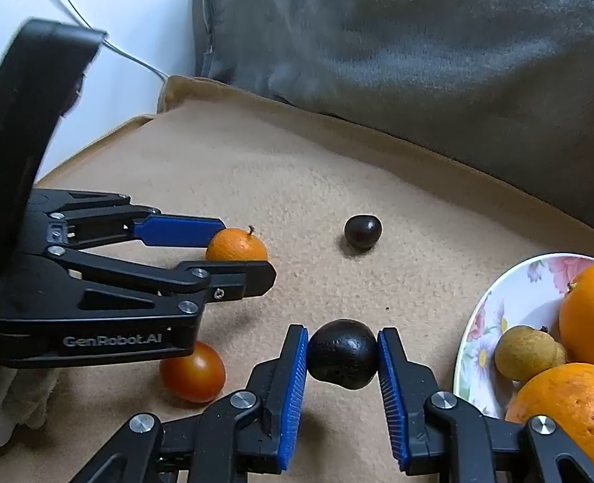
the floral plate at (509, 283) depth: 0.15 m
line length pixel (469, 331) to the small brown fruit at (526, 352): 0.03 m
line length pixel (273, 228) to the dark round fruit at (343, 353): 0.14 m
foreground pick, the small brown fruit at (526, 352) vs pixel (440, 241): the small brown fruit at (526, 352)
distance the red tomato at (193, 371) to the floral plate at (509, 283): 0.17 m
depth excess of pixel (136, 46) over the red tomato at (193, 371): 0.18 m
